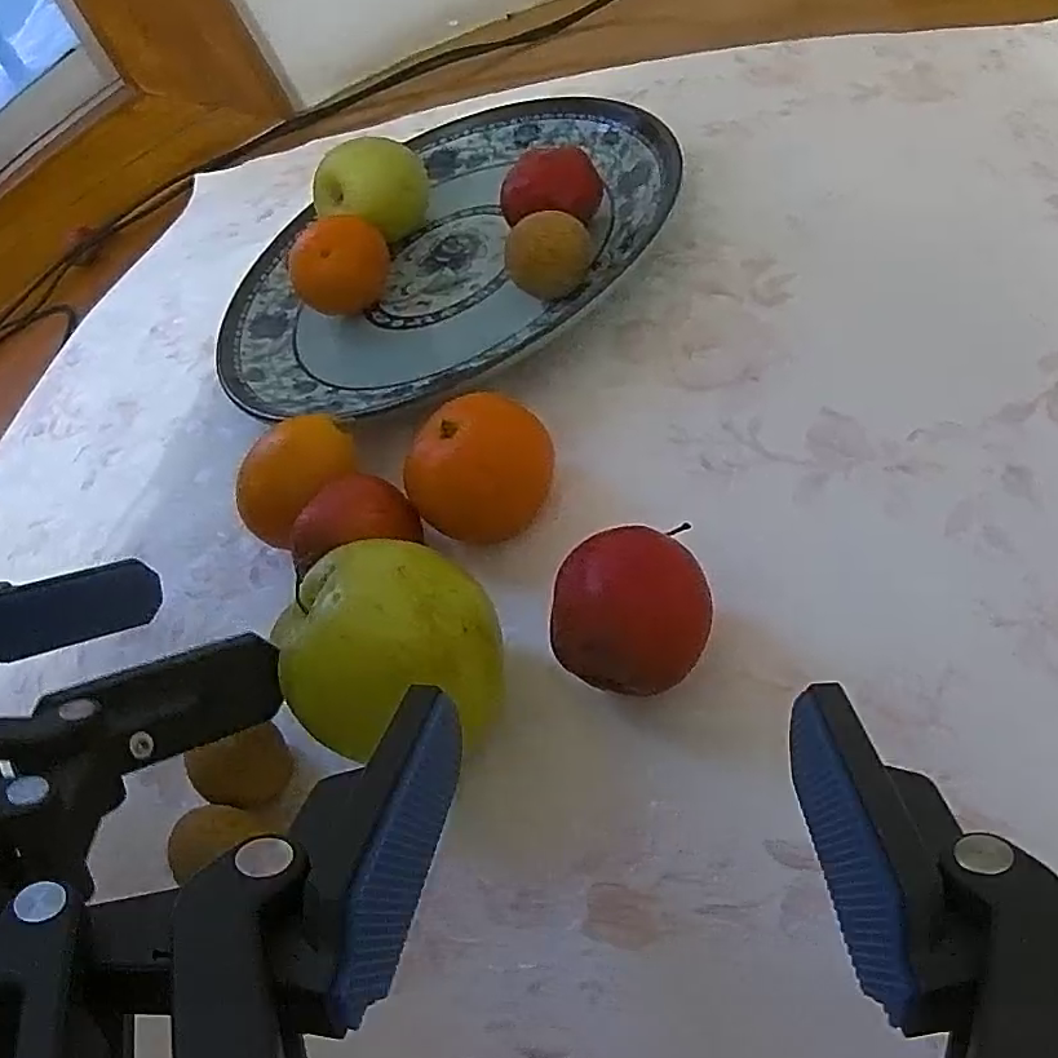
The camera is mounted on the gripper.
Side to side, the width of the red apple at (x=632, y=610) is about 3.0 cm.
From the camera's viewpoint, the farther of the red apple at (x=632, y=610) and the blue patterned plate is the blue patterned plate.
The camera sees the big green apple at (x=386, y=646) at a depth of 13.3 cm.
